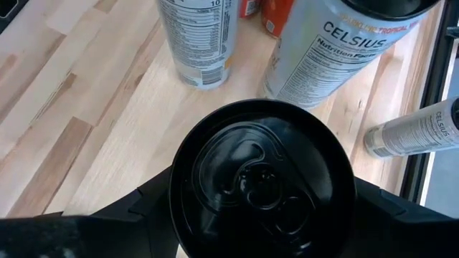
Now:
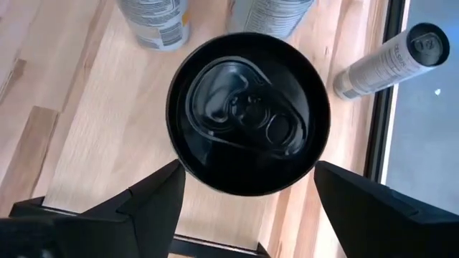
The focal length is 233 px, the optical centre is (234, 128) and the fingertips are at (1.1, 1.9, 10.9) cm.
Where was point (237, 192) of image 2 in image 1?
out of view
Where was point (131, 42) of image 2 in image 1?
[173, 76]
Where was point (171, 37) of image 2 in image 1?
[211, 78]
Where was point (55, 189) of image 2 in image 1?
[73, 207]
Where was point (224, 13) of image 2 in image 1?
[267, 63]
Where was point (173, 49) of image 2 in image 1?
[210, 88]
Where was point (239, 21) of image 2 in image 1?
[281, 76]
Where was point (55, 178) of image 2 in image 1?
[76, 196]
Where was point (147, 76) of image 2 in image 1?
[181, 110]
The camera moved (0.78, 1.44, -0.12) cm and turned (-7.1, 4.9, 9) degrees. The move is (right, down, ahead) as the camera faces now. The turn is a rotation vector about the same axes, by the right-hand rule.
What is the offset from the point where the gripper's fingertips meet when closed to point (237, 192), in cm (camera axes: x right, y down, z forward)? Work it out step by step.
Match in image 1: out of view, so can't triangulate
Depth by eye ≈ 10.6 cm
Right of the camera = (x - centre x) × depth / focal length = (237 - 234) × 10.6 / 233 = 0.1 cm
Down from the camera = (y - centre y) × depth / focal length = (192 - 128) × 10.6 / 233 = 2.9 cm
Offset = (right, down, depth) - fingertips = (0.1, 2.9, 10.6) - (1.1, 1.9, 10.9) = (-1.0, 1.0, -0.3) cm
Would closing now pinch that exact spot? yes
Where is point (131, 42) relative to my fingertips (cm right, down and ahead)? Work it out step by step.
Match in image 1: (173, 76)
Lens distortion: small, but the parallax is too slight for a reliable depth
Depth by eye ≈ 22.8 cm
Right of the camera = (x - centre x) × depth / focal length = (131 - 234) × 22.8 / 233 = -10.1 cm
Down from the camera = (y - centre y) × depth / focal length = (42 - 128) × 22.8 / 233 = -8.4 cm
Offset = (right, down, depth) - fingertips = (-10.1, -8.4, 22.8) - (1.1, 1.9, 10.9) = (-11.2, -10.3, 11.9) cm
Would closing now pinch that exact spot? no
